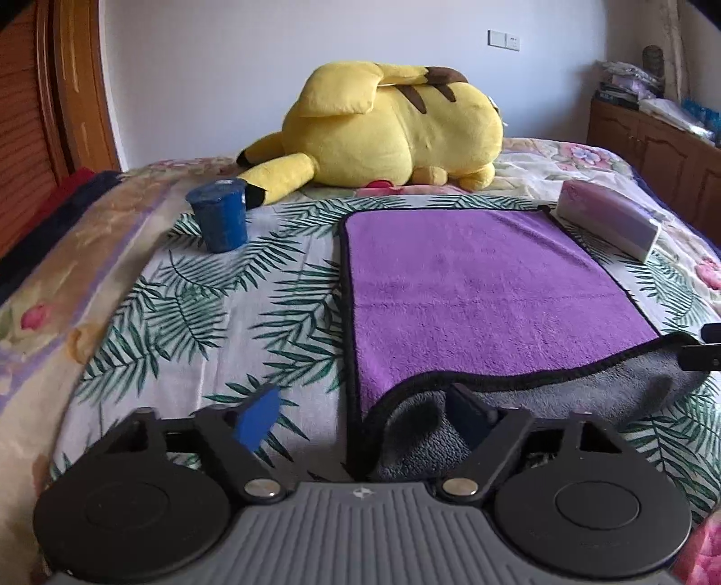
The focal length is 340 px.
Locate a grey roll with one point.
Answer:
[586, 392]

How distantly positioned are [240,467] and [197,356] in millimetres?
185

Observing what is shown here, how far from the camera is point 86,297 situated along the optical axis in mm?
293

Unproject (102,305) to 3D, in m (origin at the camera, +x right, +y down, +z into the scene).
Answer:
(-0.293, -0.007, 0.289)

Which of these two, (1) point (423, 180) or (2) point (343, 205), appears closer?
(2) point (343, 205)

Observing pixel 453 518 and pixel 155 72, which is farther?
pixel 155 72

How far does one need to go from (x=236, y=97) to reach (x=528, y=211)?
143.7 cm

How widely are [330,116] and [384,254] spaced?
0.279 m

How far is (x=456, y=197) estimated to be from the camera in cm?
44.7

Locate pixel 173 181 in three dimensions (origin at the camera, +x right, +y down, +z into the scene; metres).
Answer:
(-0.386, -0.265, 0.561)

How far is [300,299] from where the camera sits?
27.6 cm

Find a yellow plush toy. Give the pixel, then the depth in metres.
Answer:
(388,131), 0.478 metres

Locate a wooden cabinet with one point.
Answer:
(654, 149)

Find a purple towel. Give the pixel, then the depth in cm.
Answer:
[478,293], 27.2 cm

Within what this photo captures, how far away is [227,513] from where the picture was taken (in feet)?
0.165

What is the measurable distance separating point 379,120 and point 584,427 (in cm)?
51.5

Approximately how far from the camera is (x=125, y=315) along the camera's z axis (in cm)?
25.6

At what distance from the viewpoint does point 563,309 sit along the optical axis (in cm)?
25.5

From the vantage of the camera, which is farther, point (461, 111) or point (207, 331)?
point (461, 111)

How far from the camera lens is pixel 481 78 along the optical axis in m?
1.249

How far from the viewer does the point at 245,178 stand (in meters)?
0.422

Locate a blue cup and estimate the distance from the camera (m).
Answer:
(219, 216), 0.312 m
